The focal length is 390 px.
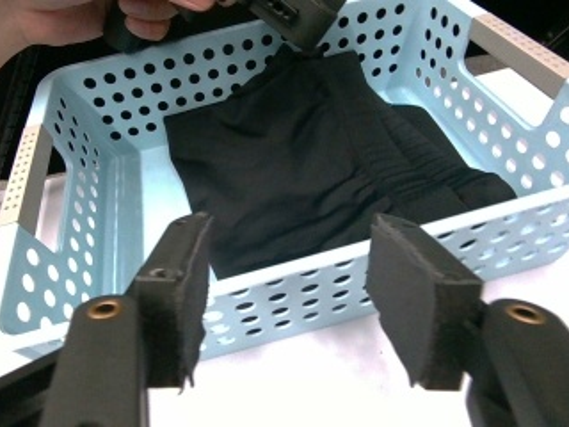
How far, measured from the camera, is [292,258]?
0.24 meters

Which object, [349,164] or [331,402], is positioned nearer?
[331,402]

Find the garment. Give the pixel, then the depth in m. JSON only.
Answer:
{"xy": [320, 152], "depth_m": 0.276}

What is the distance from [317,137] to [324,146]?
1.0 cm

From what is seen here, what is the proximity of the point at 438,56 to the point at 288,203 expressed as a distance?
0.530ft

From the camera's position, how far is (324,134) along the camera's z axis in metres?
0.28

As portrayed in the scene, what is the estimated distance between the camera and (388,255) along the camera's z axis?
0.09m

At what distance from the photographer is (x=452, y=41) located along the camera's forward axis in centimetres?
28.0

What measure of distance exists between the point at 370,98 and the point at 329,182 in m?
0.07

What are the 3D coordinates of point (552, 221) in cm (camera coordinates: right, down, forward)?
(12.1, 0.4, 18.5)

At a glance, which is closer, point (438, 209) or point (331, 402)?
point (331, 402)

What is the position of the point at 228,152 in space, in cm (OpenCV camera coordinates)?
(-4.3, -4.7, 29.2)

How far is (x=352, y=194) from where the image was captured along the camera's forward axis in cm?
24.6

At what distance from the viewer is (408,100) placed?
13.26 inches

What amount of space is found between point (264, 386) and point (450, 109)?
234mm

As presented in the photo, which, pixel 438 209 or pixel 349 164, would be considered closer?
pixel 438 209

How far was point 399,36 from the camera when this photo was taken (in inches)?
12.57

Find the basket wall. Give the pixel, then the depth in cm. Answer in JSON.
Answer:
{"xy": [96, 194], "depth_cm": 26.8}

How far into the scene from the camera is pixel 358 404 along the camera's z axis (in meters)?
0.19
